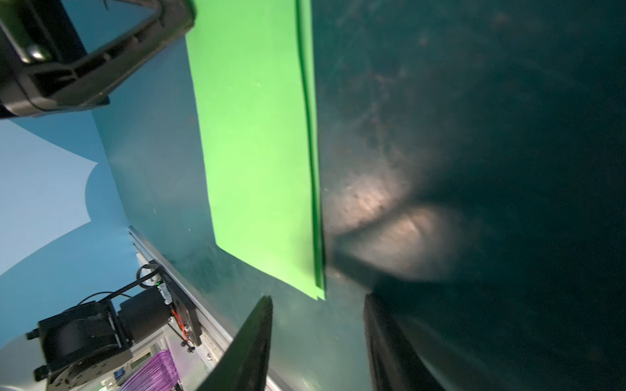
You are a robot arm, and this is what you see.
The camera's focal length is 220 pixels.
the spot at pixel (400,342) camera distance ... 7.0 centimeters.
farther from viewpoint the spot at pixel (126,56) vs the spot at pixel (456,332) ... The spot at pixel (126,56).
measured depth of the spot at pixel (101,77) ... 10.4 centimeters.
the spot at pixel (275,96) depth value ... 9.5 centimeters.
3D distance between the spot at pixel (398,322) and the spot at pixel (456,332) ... 2.0 centimeters.
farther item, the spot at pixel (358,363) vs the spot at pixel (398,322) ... The spot at pixel (358,363).
